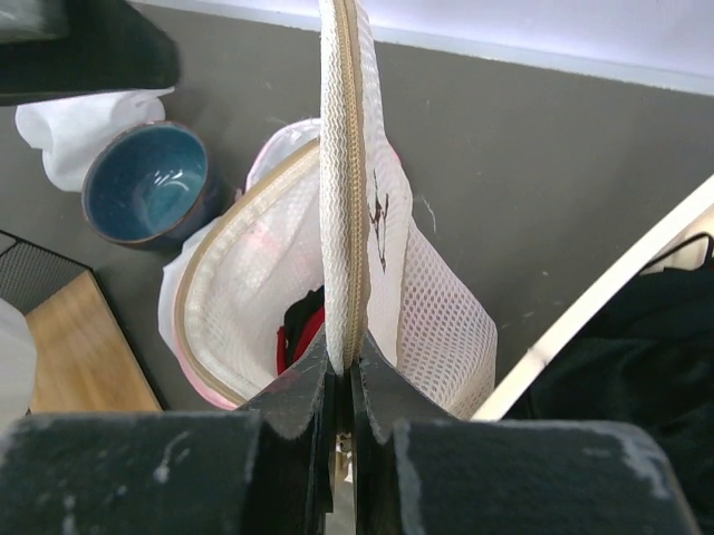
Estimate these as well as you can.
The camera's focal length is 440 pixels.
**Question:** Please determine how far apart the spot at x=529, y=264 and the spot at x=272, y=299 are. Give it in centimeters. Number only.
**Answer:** 25.0

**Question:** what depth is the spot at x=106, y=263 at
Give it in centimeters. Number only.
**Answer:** 48.9

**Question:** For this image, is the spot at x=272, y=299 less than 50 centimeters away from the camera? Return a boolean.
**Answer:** true

